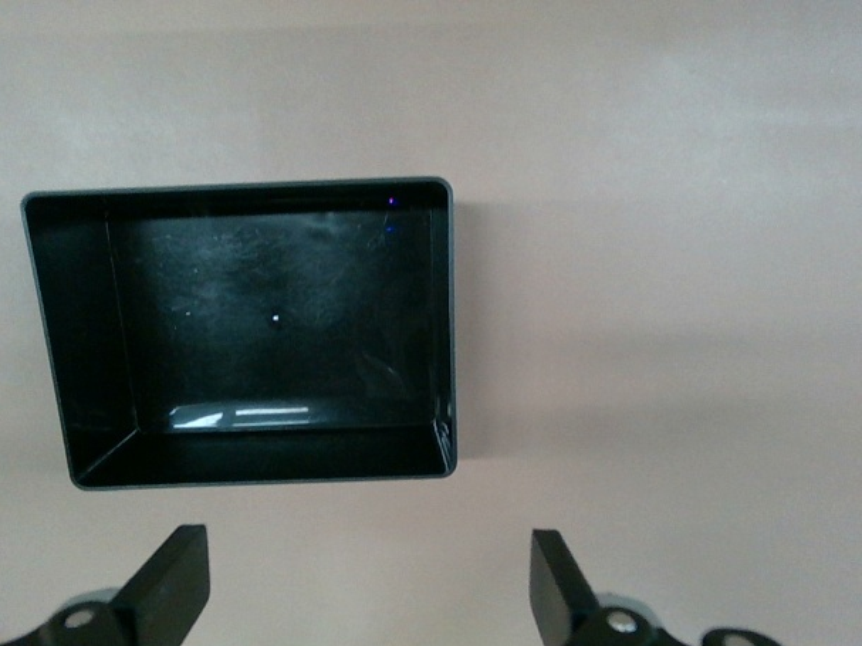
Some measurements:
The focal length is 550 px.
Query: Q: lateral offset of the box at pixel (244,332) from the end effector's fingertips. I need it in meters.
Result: Left: 0.142m.
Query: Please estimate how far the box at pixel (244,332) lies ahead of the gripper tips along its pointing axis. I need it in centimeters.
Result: 35.8cm.
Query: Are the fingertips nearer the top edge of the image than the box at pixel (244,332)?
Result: No.
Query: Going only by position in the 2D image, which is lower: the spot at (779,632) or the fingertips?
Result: The spot at (779,632).
